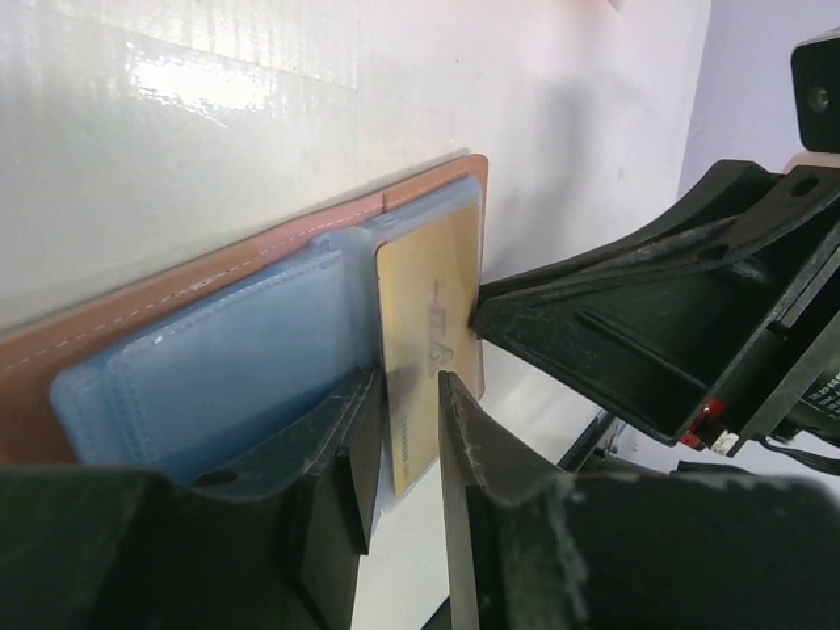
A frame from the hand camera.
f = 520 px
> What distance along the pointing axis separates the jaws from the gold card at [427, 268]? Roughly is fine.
Roughly 3 cm.
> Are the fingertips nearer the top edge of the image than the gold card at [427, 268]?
Nope.
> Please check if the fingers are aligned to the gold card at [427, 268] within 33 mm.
Yep
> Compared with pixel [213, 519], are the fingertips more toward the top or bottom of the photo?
Top.
